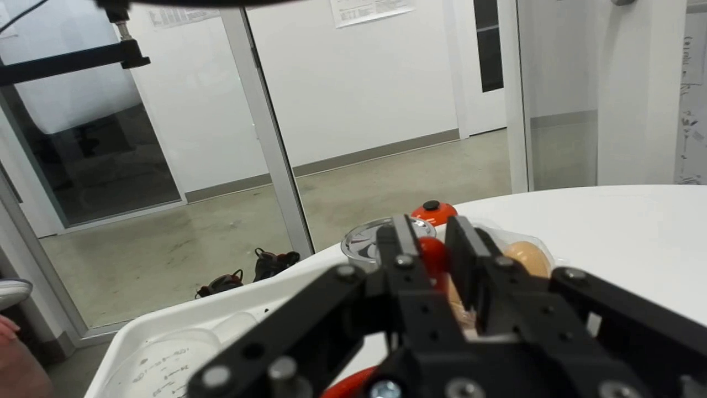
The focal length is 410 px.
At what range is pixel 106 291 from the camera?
1941 mm

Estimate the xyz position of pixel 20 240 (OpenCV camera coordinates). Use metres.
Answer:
(-1.231, 0.152, 1.506)

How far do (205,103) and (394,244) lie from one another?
8.208 feet

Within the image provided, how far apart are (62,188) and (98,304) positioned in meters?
1.143

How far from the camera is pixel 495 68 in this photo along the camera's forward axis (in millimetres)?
2677

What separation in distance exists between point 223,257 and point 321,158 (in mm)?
1083

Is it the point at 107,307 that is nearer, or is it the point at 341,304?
the point at 341,304

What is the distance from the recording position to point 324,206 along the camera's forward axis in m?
2.380

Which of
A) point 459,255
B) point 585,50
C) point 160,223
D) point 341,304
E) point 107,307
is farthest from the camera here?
point 160,223

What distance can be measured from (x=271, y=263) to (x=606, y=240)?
1.260 meters

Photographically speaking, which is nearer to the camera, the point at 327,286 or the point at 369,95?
the point at 327,286

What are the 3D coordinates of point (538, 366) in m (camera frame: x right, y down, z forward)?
(0.041, 0.037, 0.089)

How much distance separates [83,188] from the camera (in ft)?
8.509

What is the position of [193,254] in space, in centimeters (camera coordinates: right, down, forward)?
(-82.0, 28.0, 208.3)

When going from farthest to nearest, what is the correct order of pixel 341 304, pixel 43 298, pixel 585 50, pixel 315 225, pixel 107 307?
pixel 315 225
pixel 107 307
pixel 43 298
pixel 585 50
pixel 341 304

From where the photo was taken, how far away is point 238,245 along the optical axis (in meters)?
2.052

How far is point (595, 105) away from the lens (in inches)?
30.02

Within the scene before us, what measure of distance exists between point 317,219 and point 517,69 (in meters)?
1.330

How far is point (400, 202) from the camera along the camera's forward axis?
2.214 meters

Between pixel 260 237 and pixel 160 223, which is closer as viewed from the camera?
pixel 260 237

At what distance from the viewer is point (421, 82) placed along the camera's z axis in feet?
8.736

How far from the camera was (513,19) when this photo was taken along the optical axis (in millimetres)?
1144

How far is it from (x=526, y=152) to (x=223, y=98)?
179.2 centimetres
